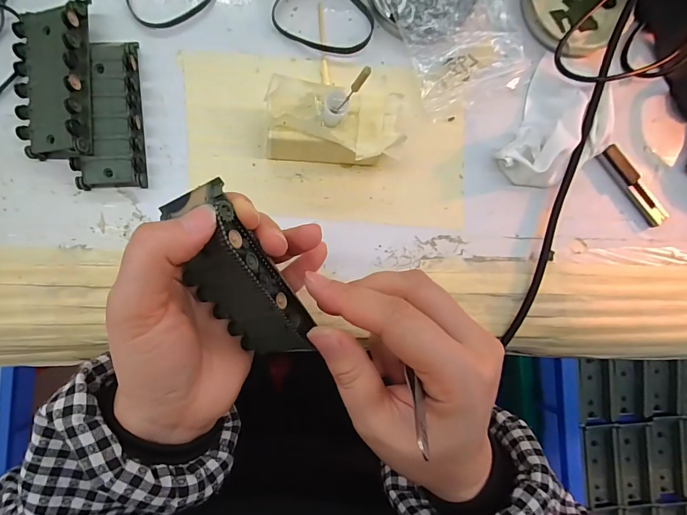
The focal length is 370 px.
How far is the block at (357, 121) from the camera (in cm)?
24.0
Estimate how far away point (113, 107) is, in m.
0.234
